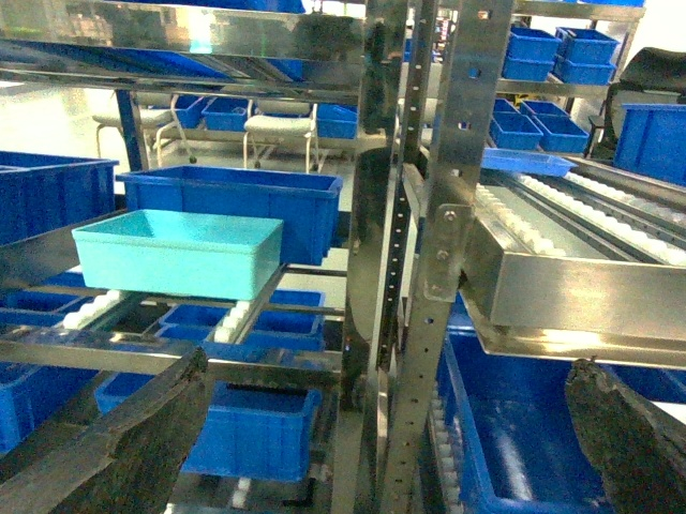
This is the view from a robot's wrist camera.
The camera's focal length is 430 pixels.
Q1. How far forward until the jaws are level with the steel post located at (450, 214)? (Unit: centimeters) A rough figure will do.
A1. 38 cm.

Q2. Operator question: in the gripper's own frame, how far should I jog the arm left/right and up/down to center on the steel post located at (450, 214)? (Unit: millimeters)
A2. Right by 97 mm; down by 122 mm.

